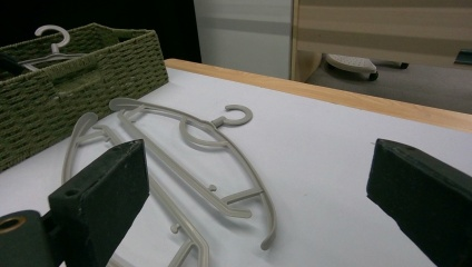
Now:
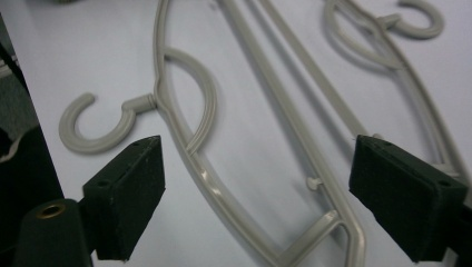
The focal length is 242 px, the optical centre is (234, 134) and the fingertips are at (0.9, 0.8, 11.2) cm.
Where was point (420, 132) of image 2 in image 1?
[246, 176]
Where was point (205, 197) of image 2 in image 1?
out of view
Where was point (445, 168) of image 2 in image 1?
[256, 190]
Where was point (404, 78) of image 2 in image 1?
[231, 148]
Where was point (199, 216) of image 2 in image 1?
out of view
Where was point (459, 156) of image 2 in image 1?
[260, 180]
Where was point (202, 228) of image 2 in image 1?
out of view
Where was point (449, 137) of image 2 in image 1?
[255, 172]
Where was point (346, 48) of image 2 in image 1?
[197, 143]
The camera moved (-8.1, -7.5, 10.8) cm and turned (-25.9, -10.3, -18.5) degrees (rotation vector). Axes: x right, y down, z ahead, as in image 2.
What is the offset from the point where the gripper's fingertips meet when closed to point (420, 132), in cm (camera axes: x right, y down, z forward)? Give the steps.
Match in image 1: (246, 176)
Lens distortion: small
Corrected for the turn = (246, 176) rotated by (25.9, 10.3, 18.5) degrees = (295, 75)
Parallax in x = 295 - 420 = -125 px
Pixels from centre = 295 - 234 = 61 px
Depth = (focal length * move right - pixels from centre * move ahead) / parallax = (242 * (-8.1) - 61 * 10.8) / (-125) = (-1960.2 - 658.8) / (-125) = -2619 / (-125) = 21.0 cm
Right of the camera = (x - centre x) * depth / focal length = (420 - 234) * 21.0 / 242 = 16.1 cm
Down from the camera = (y - centre y) * depth / focal length = (132 - 134) * 21.0 / 242 = -0.2 cm
From the fingertips = (right, down, depth) - fingertips = (16.1, -0.2, 21.0) - (0.9, 0.8, 11.2) = (15.2, -1.0, 9.8) cm
Between the fingers? no
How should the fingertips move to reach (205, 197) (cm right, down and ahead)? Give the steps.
Match in image 1: out of view, so can't triangulate
Depth ≈ 17.7 cm
Right of the camera = (x - centre x) * depth / focal length = (205 - 234) * 17.7 / 242 = -2.1 cm
Down from the camera = (y - centre y) * depth / focal length = (197 - 134) * 17.7 / 242 = 4.6 cm
From the fingertips = (right, down, depth) - fingertips = (-2.1, 4.6, 17.7) - (0.9, 0.8, 11.2) = (-3.0, 3.8, 6.5) cm
Between the fingers? no
